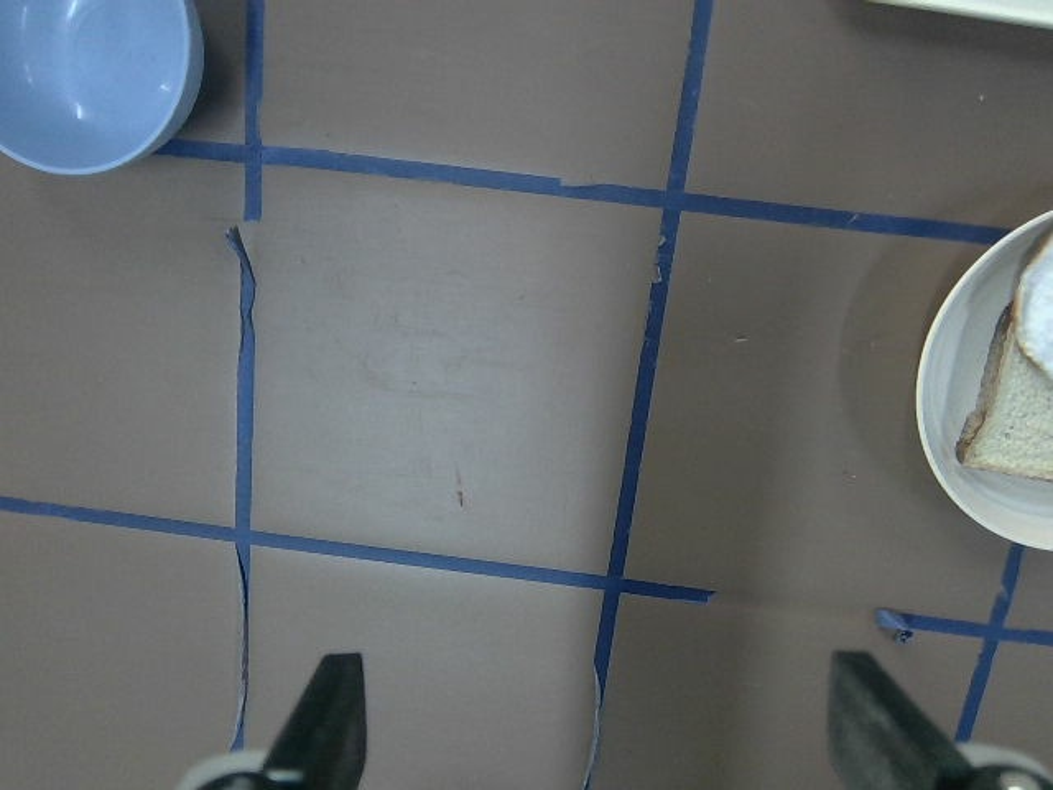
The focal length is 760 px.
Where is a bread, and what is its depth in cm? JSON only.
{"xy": [1007, 435], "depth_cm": 42.7}
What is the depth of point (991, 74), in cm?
40.1
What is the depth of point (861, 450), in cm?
45.4
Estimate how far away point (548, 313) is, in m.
0.444
